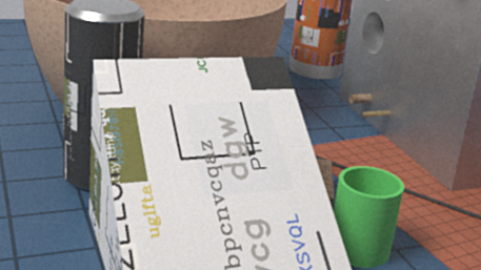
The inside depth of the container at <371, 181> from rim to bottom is 5.0 centimetres.
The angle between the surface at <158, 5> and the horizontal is 76°.
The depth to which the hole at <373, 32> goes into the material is 2.0 centimetres.
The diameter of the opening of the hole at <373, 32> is 4.0 centimetres.
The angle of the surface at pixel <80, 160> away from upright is 0°.
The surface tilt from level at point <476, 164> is 90°.
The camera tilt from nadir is 65°.
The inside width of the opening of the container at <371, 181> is 3.7 centimetres.
